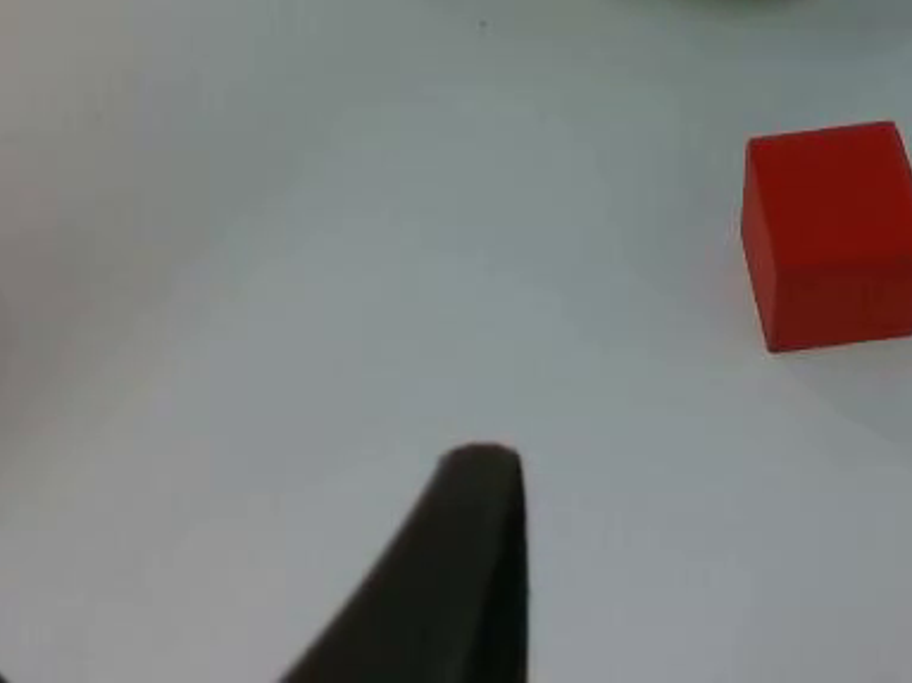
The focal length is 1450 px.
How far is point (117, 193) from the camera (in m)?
0.507
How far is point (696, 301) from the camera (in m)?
0.470
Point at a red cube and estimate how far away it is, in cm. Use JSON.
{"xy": [836, 220], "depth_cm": 42.6}
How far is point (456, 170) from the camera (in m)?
0.508
